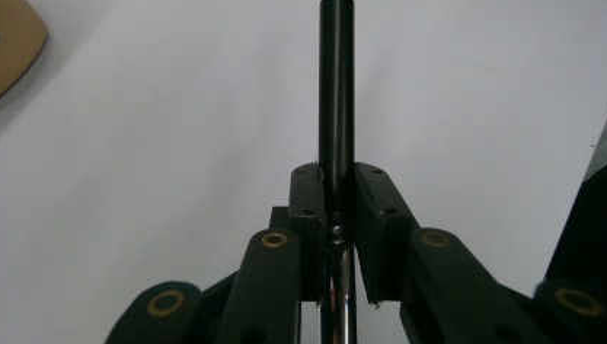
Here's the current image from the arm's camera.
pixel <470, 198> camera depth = 16 centimetres
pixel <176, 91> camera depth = 18 centimetres
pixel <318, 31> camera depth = 19 centimetres
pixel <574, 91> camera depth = 18 centimetres
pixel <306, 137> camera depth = 17 centimetres
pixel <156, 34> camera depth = 19 centimetres
